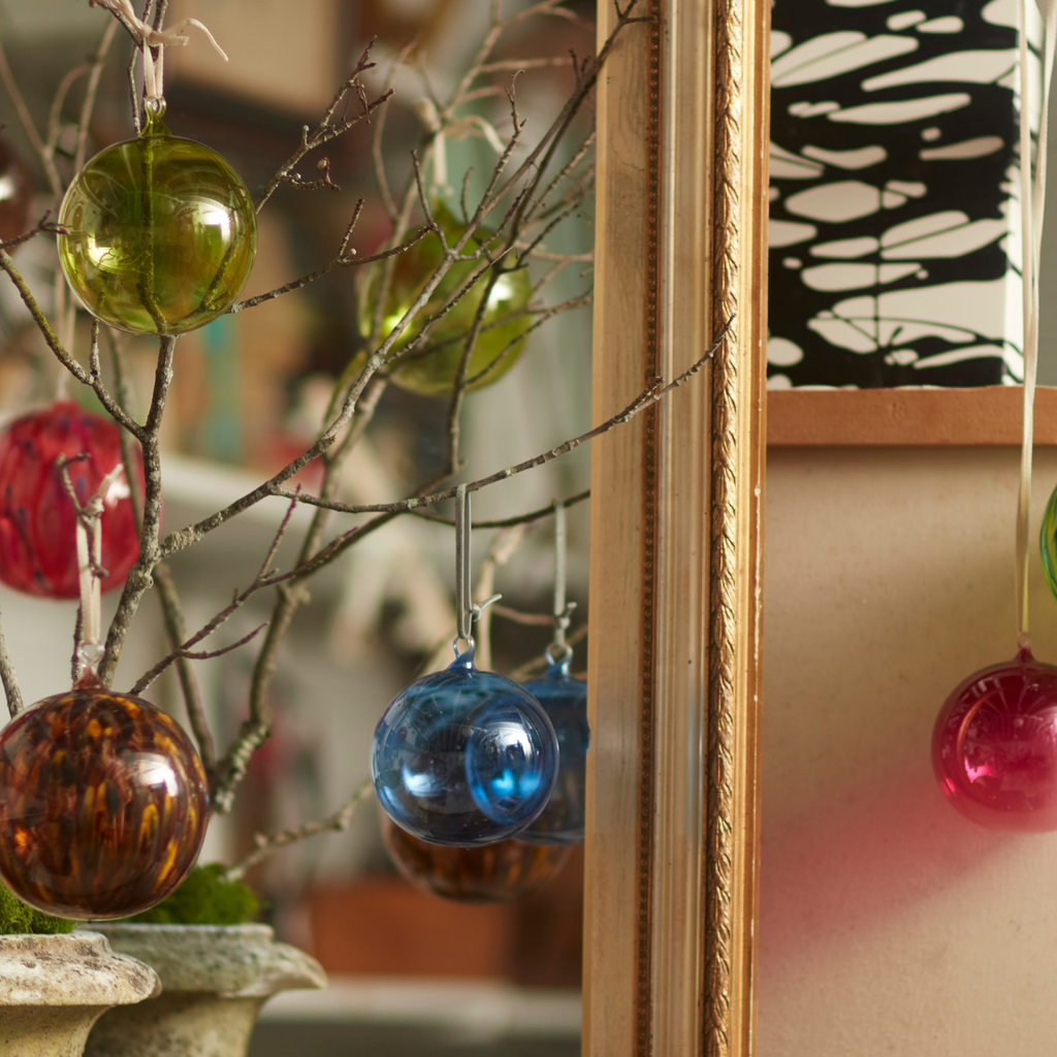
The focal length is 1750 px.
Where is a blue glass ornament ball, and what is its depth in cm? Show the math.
Position in the image: (465, 756)
Opposite edges: (371, 777), (555, 737)
Size in pixels = sqrt((555 - 371)^2 + (777 - 737)^2) = 188 px
Real size: about 8.0 cm
Depth = focal length * real size / size in pixels = 1750 * 8.0 / 188 = 74.5 cm
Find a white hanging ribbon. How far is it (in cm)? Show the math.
Position in the image: (93, 569)
Opposite edges: (87, 666), (119, 463)
Size in pixels = sqrt((119 - 87)^2 + (666 - 463)^2) = 206 px
Real size: about 8.8 cm
Depth = focal length * real size / size in pixels = 1750 * 8.8 / 206 = 74.8 cm
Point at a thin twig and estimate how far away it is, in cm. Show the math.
Position in the image: (527, 465)
Opposite edges: (270, 492), (734, 318)
Size in pixels = sqrt((734 - 270)^2 + (492 - 318)^2) = 496 px
Real size: about 21.1 cm
Depth = focal length * real size / size in pixels = 1750 * 21.1 / 496 = 74.4 cm
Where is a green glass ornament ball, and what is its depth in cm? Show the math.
Position in the image: (158, 232)
Opposite edges: (151, 332), (162, 107)
Size in pixels = sqrt((162 - 151)^2 + (332 - 107)^2) = 225 px
Real size: about 8.8 cm
Depth = focal length * real size / size in pixels = 1750 * 8.8 / 225 = 68.4 cm
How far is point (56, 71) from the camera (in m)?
1.00
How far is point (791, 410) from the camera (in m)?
0.92
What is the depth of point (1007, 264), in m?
0.93
